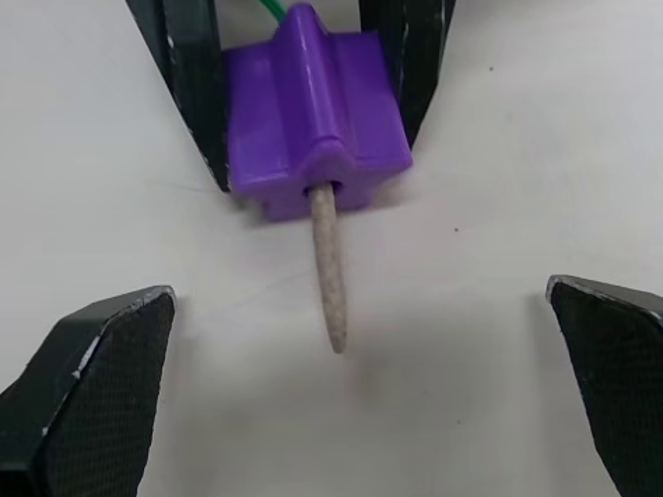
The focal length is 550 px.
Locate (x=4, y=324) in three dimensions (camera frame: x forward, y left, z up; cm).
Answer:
(10.4, 6.4, -1.5)

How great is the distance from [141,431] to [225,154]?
50mm

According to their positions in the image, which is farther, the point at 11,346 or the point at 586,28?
the point at 586,28

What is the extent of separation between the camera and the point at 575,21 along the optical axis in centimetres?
13.2

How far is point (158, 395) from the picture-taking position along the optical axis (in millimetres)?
96

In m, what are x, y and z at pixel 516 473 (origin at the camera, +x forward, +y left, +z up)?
(0.102, -0.034, -0.042)

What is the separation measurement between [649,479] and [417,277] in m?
0.052

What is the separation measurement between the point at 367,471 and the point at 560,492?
0.117 ft

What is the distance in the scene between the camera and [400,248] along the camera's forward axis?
113mm

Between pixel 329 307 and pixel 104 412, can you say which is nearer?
pixel 104 412

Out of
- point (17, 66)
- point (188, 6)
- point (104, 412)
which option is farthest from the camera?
point (17, 66)

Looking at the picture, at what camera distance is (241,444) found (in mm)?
101

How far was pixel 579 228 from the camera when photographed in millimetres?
118

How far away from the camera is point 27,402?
0.200 ft

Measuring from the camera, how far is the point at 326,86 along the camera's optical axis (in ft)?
0.308

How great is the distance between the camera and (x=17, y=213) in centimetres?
11.1

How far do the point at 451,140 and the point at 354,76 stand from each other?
0.030 metres

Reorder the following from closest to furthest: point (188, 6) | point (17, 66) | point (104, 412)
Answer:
point (104, 412), point (188, 6), point (17, 66)

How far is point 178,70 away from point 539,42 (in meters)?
0.085

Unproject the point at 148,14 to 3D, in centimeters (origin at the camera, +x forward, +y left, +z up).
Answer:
(9.1, 3.1, 3.9)

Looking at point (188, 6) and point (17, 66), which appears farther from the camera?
point (17, 66)

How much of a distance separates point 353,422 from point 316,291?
26 millimetres

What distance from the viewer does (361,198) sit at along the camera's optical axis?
110 millimetres
